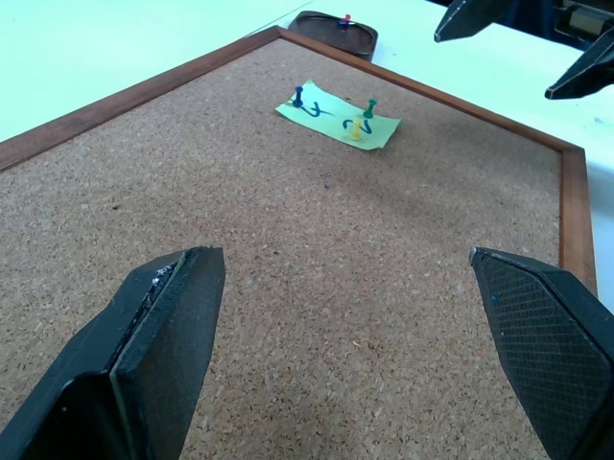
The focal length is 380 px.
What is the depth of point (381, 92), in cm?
31.0
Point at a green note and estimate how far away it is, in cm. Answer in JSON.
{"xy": [324, 114], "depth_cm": 26.4}
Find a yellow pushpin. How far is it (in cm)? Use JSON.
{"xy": [357, 122], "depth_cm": 26.6}
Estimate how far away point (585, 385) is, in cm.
6.2
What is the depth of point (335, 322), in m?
0.155
